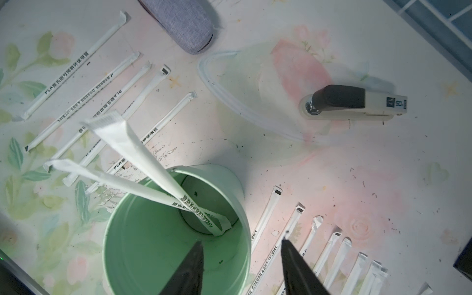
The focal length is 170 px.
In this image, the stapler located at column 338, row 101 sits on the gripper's right.
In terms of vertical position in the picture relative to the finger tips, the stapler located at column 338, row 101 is further up.
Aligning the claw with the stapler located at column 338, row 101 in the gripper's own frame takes 0.131 meters to the right and 0.046 meters up.
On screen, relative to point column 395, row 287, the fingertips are higher.
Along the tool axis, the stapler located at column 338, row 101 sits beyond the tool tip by 0.165 meters.
